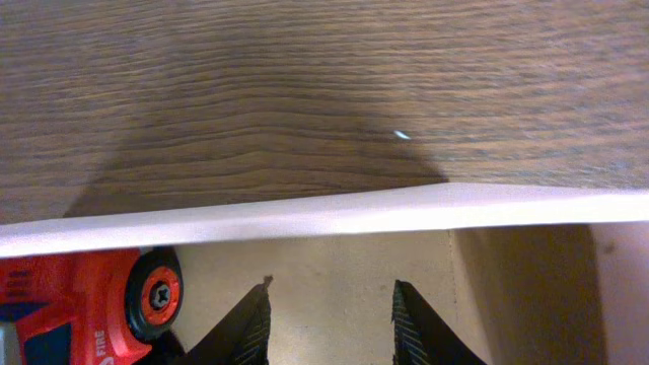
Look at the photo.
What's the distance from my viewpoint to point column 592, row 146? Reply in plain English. Seen from the camera, point column 592, row 146 lies at a depth of 12.4cm.
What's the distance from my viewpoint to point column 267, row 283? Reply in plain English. Seen from the camera, point column 267, row 283 lies at a depth of 14.4cm.
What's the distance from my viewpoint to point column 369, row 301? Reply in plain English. Seen from the camera, point column 369, row 301 lies at a depth of 13.6cm.
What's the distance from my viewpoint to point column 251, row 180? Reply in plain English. Seen from the camera, point column 251, row 180 lies at a depth of 14.6cm.
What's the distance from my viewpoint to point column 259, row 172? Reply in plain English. Seen from the camera, point column 259, row 172 lies at a depth of 14.5cm.
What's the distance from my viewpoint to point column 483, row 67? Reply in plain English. Seen from the camera, point column 483, row 67 lies at a depth of 13.0cm.
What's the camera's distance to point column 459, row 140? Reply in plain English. Relative to the camera, point column 459, row 140 sits at a depth of 13.2cm.
